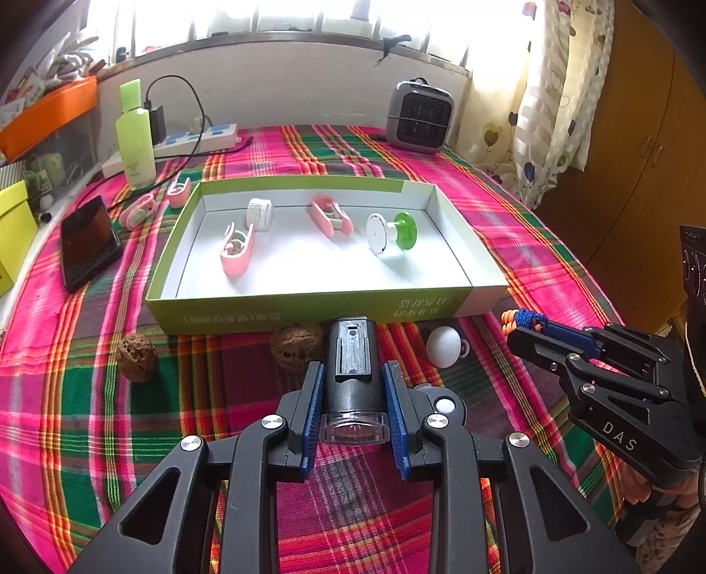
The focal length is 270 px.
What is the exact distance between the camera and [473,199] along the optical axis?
1.125ft

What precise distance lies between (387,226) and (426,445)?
0.16m

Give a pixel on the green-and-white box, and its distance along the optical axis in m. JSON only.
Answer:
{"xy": [309, 305], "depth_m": 0.150}

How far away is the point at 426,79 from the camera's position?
0.52 m

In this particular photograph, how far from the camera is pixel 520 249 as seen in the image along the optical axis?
282mm

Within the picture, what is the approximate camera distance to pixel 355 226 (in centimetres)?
24.7

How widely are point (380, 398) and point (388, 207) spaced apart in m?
0.22

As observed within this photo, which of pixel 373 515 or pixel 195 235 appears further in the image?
pixel 195 235

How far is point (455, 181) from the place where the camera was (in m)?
0.38

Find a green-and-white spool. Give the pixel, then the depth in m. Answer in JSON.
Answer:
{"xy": [391, 232], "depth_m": 0.206}

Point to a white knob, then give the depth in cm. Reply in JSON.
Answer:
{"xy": [444, 347], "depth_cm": 15.5}

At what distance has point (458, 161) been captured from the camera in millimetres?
462

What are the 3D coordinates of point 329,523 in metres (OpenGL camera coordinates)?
(-0.011, -0.110, -0.100)

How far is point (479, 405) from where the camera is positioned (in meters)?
0.15

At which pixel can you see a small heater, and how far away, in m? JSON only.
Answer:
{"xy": [419, 117], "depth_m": 0.386}

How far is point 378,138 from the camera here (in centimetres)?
46.1

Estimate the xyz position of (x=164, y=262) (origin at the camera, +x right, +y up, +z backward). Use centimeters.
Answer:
(-12.5, 2.5, -14.8)

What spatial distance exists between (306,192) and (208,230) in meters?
0.10

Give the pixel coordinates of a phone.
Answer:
[88,241]

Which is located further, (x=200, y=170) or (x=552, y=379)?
(x=200, y=170)

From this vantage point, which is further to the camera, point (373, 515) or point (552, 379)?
point (552, 379)

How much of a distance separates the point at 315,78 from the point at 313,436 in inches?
26.11

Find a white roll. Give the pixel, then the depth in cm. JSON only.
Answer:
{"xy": [260, 214], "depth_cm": 20.8}
